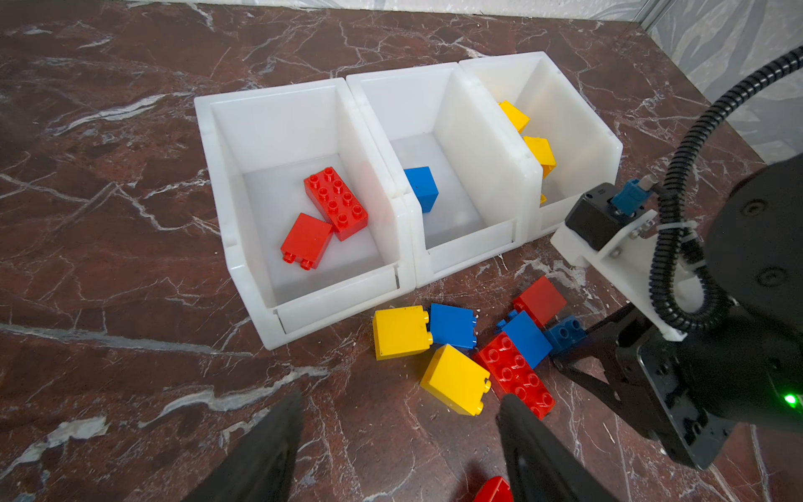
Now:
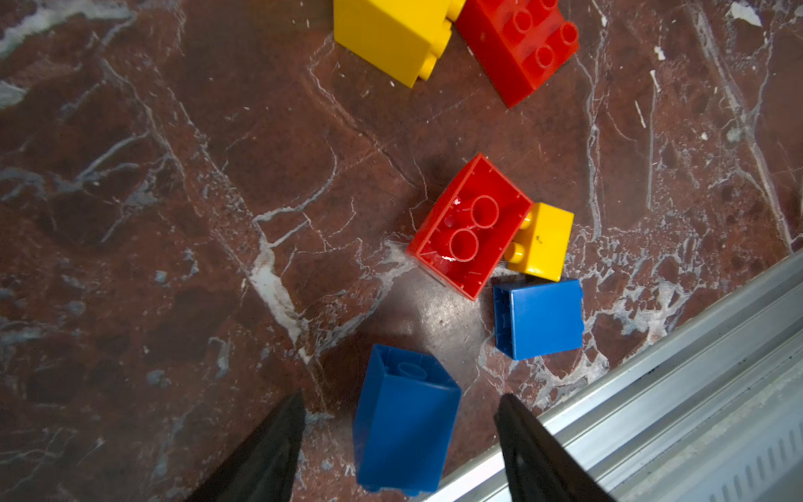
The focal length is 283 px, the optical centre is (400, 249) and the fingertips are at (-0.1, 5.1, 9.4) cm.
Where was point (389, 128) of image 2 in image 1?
[445, 439]
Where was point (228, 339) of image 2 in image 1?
out of view
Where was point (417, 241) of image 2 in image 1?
out of view
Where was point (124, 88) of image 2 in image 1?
[315, 411]
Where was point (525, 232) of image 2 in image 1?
out of view
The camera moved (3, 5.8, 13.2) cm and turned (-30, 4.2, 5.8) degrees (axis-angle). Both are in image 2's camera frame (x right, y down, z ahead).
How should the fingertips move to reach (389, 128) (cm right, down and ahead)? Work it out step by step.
Same point in image 1: (445, 439)
Lens distortion: small, but non-square pixels can throw off triangulation
Depth ≈ 13.0 cm
Right of the camera ≈ -0.5 cm
Down from the camera ≈ -5.2 cm
From the fingertips = (right, down, depth) - fingertips = (-0.5, -5.2, 13.0) - (-0.1, 5.1, 9.4) = (-0.4, -10.3, 3.6) cm
Between the fingers? no
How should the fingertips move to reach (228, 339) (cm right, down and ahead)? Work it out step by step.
Same point in image 1: out of view, so can't triangulate
Depth ≈ 11.9 cm
Right of the camera ≈ -7.2 cm
Down from the camera ≈ 3.5 cm
From the fingertips = (right, down, depth) - fingertips = (-7.2, 3.5, 11.9) - (-0.1, 5.1, 9.4) = (-7.1, -1.6, 2.5) cm
Between the fingers? no
